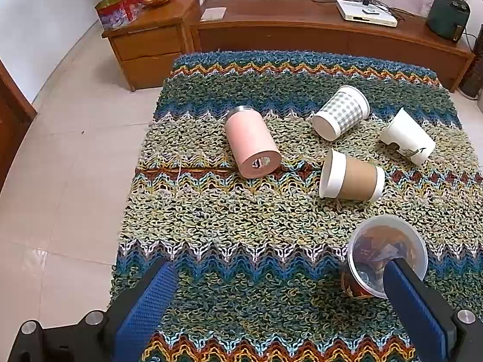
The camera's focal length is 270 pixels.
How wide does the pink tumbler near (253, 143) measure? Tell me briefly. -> Just about 61 mm.
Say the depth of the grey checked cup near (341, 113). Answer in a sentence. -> Its depth is about 410 mm.
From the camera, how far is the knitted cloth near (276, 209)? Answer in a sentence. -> That's 393 mm.
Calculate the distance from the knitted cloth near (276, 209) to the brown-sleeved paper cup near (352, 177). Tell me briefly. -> Close to 119 mm.
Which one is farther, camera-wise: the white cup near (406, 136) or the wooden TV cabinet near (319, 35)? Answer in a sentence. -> The wooden TV cabinet, it's more distant.
